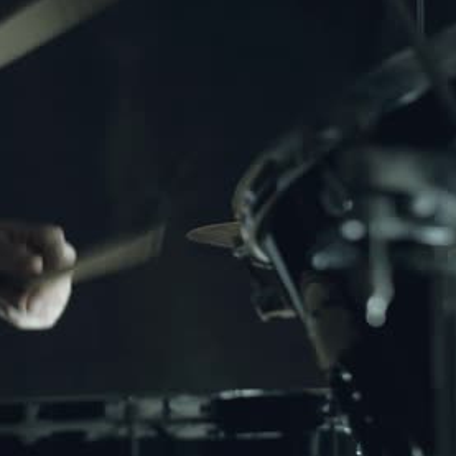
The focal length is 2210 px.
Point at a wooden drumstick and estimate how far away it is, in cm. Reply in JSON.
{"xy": [111, 257], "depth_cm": 182.9}
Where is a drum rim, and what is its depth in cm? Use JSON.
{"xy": [89, 427], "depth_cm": 155.2}
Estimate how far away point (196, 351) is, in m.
2.554
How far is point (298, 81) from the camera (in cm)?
247.9
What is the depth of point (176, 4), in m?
2.556
